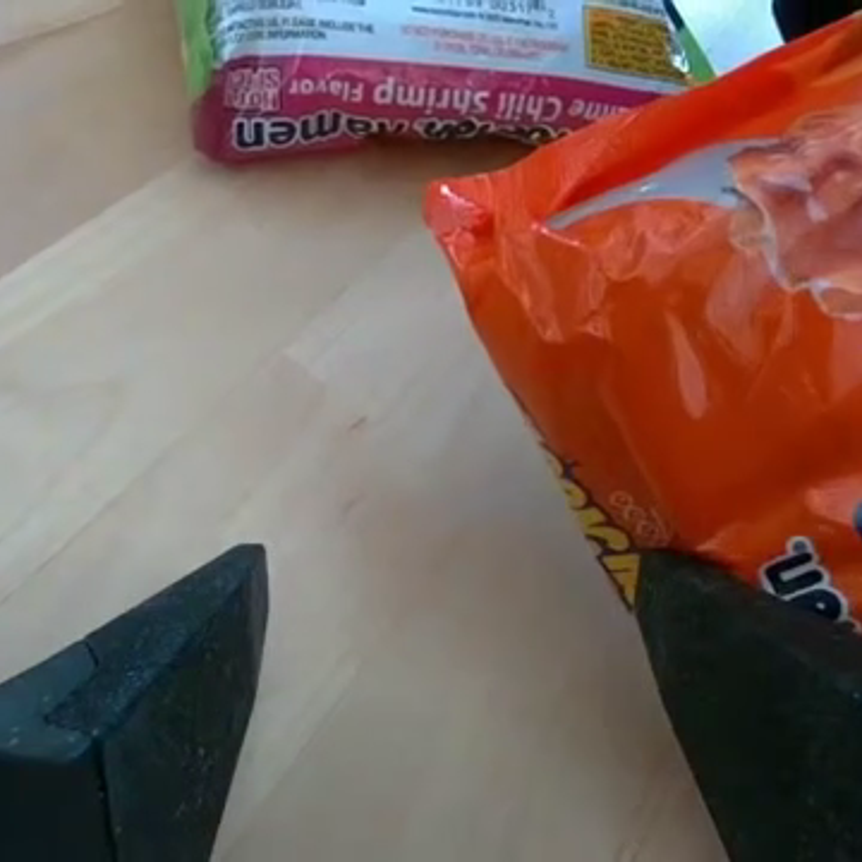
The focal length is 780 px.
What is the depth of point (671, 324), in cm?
9.3
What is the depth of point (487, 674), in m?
0.13
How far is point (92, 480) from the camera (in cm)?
13.0
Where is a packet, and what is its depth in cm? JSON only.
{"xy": [317, 73], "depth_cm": 16.2}
